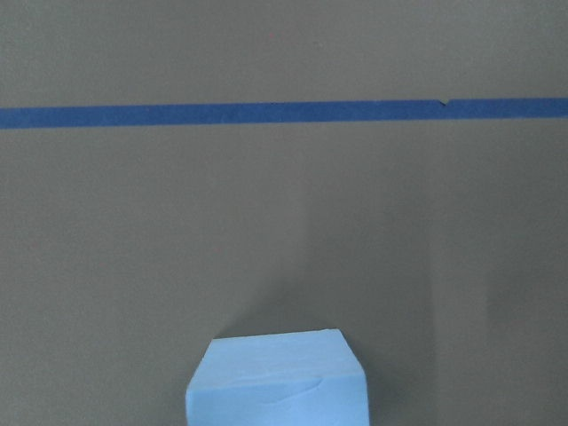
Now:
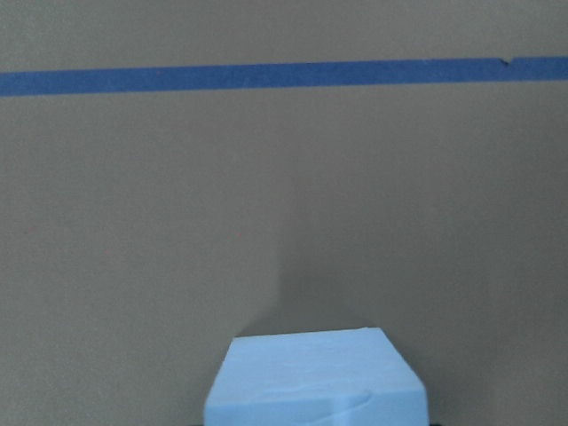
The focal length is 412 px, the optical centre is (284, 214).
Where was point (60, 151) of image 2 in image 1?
[60, 176]
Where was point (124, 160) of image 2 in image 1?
[117, 184]
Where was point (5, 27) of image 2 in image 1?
[13, 68]
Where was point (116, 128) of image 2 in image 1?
[110, 156]
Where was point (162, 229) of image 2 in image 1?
[150, 244]
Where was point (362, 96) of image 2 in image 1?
[323, 131]
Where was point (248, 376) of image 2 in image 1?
[223, 369]
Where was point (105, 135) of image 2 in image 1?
[100, 163]
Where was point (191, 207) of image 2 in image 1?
[175, 225]
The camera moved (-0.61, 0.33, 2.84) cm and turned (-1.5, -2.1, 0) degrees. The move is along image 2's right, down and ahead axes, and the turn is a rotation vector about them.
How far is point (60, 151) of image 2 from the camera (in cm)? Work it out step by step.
In image 1: (60, 176)
Lens distortion: small
With the camera's turn undone = (60, 176) rotated by (1.5, 2.1, 0) degrees = (79, 166)
Disparity in x = 79 - 60 = 19 px
Pixels from centre = 79 - 284 = -205 px
Depth = (focal length * move right - pixels from centre * move ahead) / disparity = (412 * (-0.61) - (-205) * 2.84) / 19 = (-251.32 - (-582.2)) / 19 = 330.88 / 19 = 17.4 cm
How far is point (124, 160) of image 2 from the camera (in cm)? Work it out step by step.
In image 1: (117, 184)
Lens distortion: small
With the camera's turn undone = (117, 184) rotated by (1.5, 2.1, 0) degrees = (134, 174)
Disparity in y = 174 - 160 = 14 px
Pixels from centre = 174 - 214 = -40 px
Depth = (focal length * move down - pixels from centre * move ahead) / disparity = (412 * 0.33 - (-40) * 2.84) / 14 = (135.96 - (-113.6)) / 14 = 249.56 / 14 = 17.8 cm
